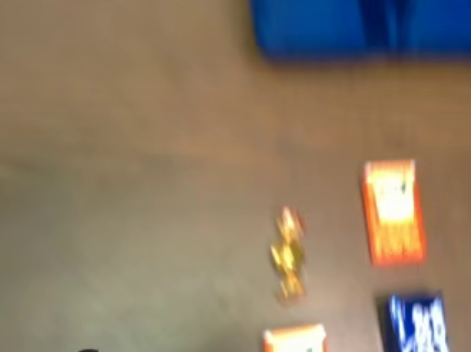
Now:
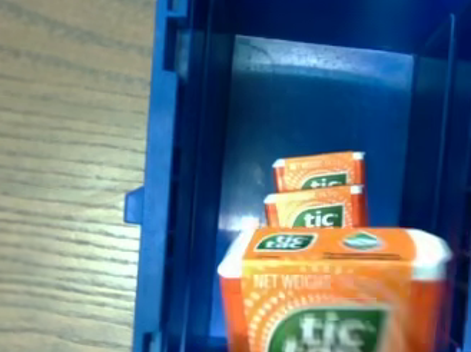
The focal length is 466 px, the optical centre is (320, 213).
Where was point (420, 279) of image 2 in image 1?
moved
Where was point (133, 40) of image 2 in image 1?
out of view
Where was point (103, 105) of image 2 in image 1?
out of view
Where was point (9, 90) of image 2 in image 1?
out of view
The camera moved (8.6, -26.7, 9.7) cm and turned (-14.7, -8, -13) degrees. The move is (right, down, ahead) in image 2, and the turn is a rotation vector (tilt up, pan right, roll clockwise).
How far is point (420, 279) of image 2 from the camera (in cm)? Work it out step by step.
In image 1: it moved, so can't triangulate
Depth ~ 8.0 cm
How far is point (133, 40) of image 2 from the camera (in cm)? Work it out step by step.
In image 1: out of view, so can't triangulate
Depth ~ 20.1 cm
